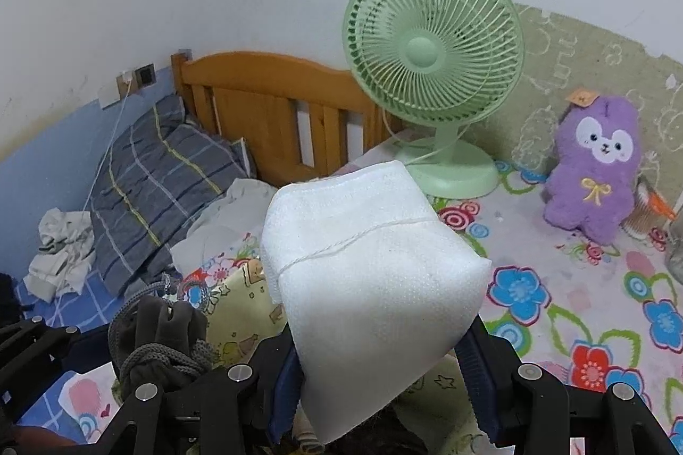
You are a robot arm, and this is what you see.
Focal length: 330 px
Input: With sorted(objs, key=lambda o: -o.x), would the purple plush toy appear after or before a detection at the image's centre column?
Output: Before.
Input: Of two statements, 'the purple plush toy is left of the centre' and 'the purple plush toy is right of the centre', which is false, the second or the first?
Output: The first.
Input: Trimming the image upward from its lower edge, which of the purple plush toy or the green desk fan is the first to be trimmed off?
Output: The purple plush toy.
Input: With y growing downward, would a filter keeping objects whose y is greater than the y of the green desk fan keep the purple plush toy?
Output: Yes.
